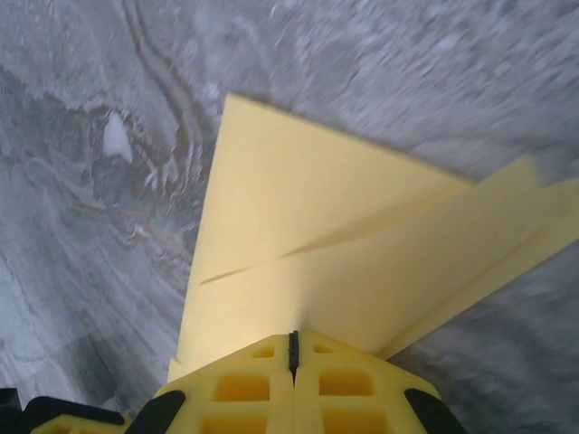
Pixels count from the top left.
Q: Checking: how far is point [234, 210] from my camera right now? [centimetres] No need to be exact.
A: The camera is separated from point [234, 210] by 10 centimetres.
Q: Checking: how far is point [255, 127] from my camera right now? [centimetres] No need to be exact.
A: The camera is separated from point [255, 127] by 9 centimetres.
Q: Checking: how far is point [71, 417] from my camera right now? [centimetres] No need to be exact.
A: The camera is separated from point [71, 417] by 15 centimetres.
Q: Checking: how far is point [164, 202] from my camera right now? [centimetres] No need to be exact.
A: The camera is separated from point [164, 202] by 12 centimetres.
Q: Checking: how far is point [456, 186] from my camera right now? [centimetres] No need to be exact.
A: The camera is separated from point [456, 186] by 7 centimetres.
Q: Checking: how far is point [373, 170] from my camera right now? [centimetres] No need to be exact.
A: The camera is separated from point [373, 170] by 8 centimetres.
